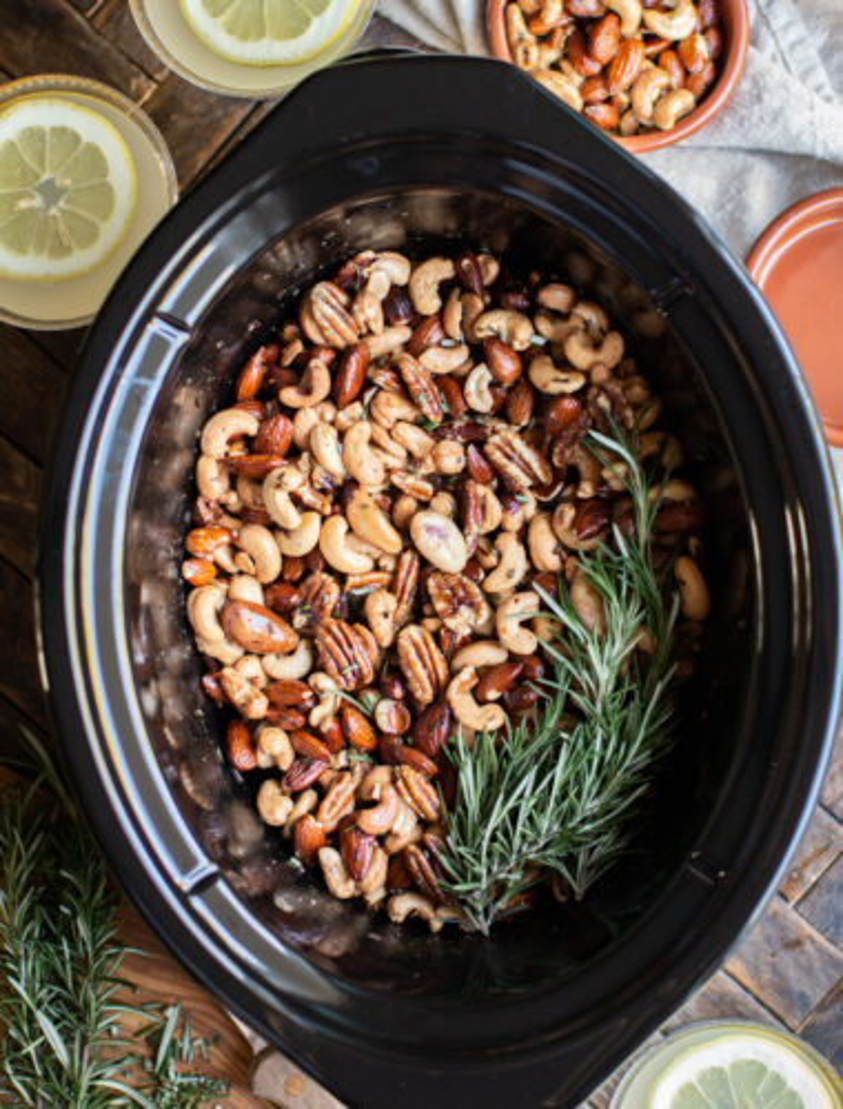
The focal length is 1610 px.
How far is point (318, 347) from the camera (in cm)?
53.9
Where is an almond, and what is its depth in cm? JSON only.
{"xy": [258, 628], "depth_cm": 53.2}
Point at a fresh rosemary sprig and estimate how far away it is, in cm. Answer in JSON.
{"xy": [571, 730], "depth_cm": 53.9}
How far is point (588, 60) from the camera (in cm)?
58.2
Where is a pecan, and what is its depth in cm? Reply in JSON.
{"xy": [422, 664], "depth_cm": 53.7}
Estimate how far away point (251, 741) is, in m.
0.544
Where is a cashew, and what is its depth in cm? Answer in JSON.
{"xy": [691, 588], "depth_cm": 52.0}
